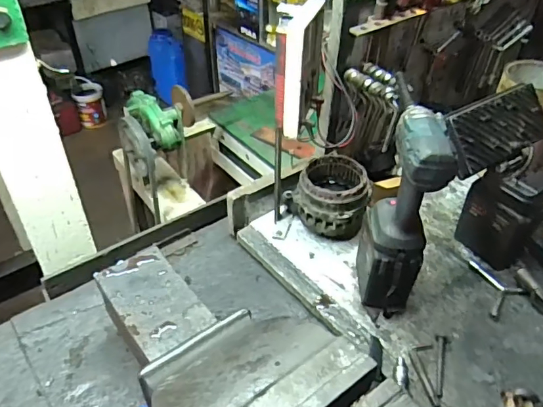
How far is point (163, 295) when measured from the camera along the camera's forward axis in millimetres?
673

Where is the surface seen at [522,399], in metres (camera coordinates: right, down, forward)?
(0.159, 0.124, 0.303)

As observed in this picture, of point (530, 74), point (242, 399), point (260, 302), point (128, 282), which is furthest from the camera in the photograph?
point (530, 74)

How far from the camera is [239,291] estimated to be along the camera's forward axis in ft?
2.90

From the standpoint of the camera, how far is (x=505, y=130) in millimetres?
790

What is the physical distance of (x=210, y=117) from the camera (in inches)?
58.32

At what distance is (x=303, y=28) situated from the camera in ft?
2.10

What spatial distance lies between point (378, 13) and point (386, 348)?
1.847ft

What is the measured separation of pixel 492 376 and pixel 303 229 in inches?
16.36

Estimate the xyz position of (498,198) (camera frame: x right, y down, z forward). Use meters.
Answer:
(0.386, -0.008, 0.816)

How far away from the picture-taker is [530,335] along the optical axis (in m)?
0.79

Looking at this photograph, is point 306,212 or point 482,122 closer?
point 482,122

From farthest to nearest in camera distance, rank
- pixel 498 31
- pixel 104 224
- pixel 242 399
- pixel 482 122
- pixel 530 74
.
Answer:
pixel 104 224
pixel 498 31
pixel 530 74
pixel 482 122
pixel 242 399

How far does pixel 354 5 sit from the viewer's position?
2.632 ft

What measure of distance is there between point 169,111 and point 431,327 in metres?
0.70

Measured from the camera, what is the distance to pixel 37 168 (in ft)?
2.72

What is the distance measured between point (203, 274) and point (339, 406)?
533 mm

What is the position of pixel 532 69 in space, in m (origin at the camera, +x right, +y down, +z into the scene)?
(0.549, -0.282, 1.006)

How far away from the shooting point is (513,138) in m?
0.79

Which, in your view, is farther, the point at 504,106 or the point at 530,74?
the point at 530,74

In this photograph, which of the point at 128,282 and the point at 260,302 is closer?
the point at 128,282

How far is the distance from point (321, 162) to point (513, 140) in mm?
338

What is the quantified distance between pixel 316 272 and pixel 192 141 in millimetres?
1157
